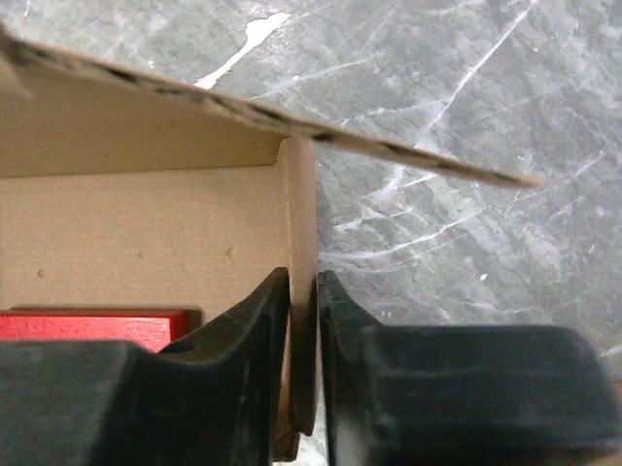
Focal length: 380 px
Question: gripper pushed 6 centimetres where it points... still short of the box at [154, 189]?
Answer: no

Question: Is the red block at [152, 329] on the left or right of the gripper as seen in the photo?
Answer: left

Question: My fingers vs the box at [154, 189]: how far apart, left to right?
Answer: 7.2 centimetres left

